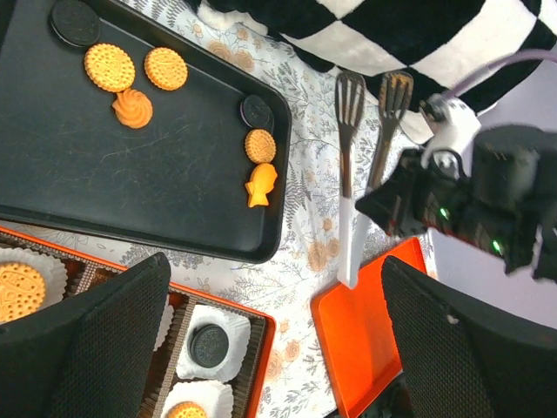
Determine whether the black tray seen at (x=45, y=165) is positioned to the right of the gripper in the frame. True or false?
False

Distance from the end of the fingers to the round cookie seen at (x=165, y=69), please. (in inches)
13.8 inches

Tell me the along-axis distance from the gripper's tips to the black tray seen at (x=45, y=165). (in inches)
6.8 inches

